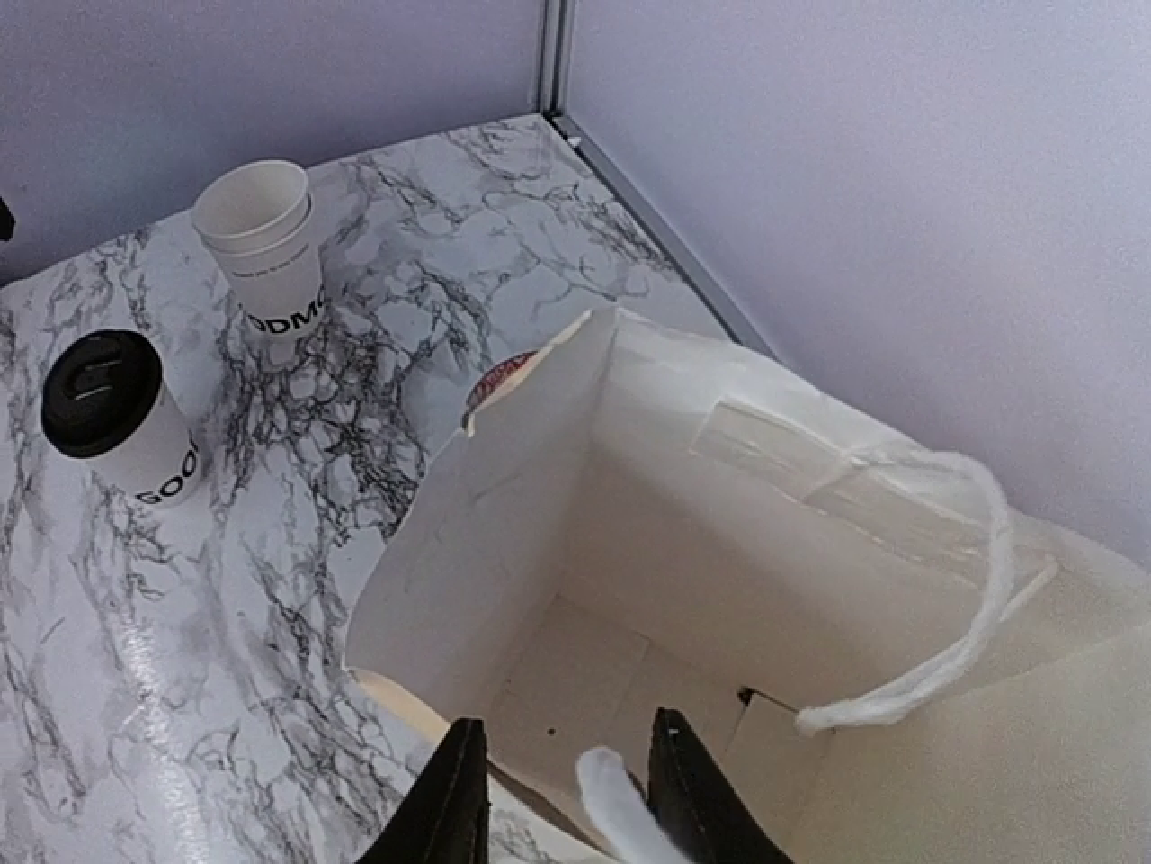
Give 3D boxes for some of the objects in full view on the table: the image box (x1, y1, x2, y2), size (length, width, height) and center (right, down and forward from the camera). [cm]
- paper cup with black lid: [41, 329, 201, 508]; [8.2, 7.4, 12.4]; [-28.8, 0.4, 33.5] cm
- white paper cup: [207, 207, 326, 340]; [7.4, 2.4, 10.0]; [-21.8, -10.1, 42.2] cm

